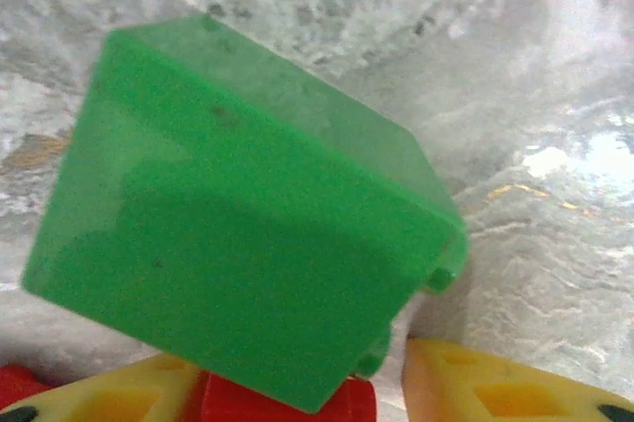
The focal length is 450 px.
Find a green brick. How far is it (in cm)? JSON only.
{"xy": [242, 219], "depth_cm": 4.4}
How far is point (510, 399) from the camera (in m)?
0.071
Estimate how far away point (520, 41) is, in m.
0.067
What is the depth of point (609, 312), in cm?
8.6
